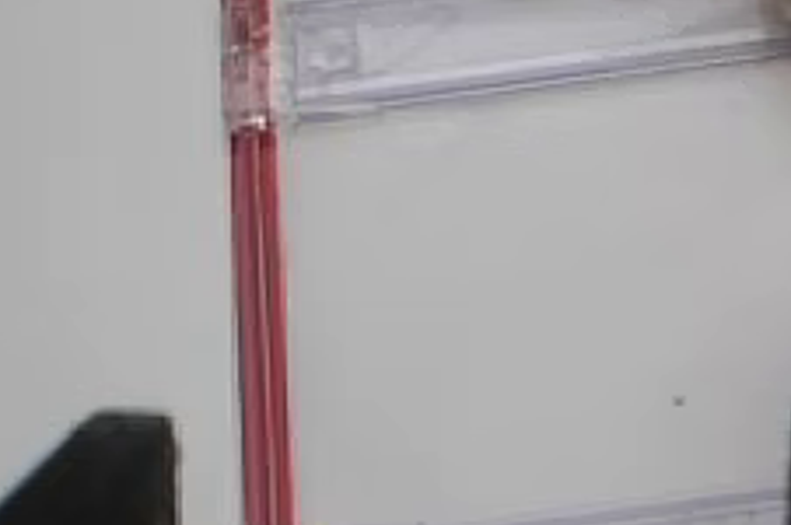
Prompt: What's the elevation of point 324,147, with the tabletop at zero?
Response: ~0.0 inches

